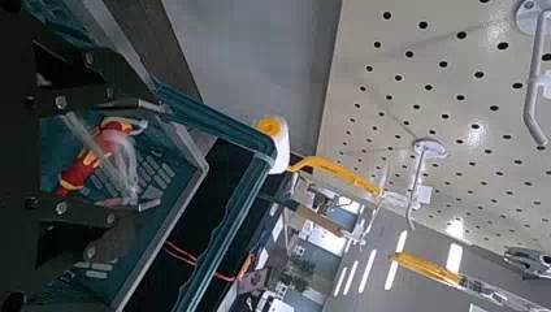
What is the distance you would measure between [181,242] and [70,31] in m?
1.492

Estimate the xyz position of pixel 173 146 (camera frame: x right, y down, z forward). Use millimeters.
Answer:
(-119, -15, 323)

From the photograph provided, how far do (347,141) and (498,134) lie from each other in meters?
0.172

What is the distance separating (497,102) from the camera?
0.801 ft

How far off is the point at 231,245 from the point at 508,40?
58.73 inches

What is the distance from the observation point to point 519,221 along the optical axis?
0.371 metres

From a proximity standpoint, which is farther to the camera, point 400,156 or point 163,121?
point 400,156

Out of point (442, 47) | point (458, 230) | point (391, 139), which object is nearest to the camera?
point (442, 47)

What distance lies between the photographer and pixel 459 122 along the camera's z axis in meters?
0.281

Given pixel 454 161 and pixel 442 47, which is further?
pixel 454 161

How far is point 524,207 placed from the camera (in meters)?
0.342

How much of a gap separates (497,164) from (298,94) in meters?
0.246

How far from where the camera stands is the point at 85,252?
101 millimetres

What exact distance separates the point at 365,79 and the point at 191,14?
23.4 cm

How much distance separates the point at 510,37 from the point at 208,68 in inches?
14.27

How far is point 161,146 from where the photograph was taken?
34.8 centimetres

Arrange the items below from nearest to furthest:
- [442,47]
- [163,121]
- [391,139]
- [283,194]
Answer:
[442,47], [163,121], [391,139], [283,194]

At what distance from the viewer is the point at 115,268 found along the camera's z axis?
12.40 inches

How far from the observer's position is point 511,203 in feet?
1.138

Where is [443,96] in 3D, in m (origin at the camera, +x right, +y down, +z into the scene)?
(0.157, -0.059, 0.265)

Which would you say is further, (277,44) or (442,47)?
(277,44)

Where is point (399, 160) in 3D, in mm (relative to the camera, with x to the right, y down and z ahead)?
(165, 2, 381)

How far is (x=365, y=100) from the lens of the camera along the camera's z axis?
0.316 m
